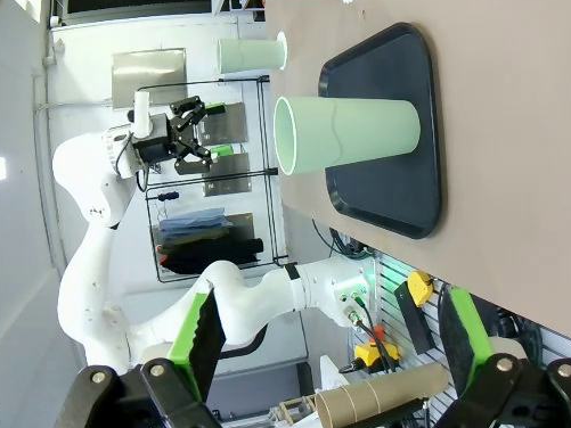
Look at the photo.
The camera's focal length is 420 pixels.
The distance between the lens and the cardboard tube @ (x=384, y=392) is 0.668 metres.
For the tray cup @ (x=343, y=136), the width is 0.074 metres.
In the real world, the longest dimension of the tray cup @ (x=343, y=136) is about 0.173 metres.
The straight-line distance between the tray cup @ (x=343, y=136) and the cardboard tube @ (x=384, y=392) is 0.486 metres.
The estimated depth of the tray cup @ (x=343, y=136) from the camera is 0.437 metres.
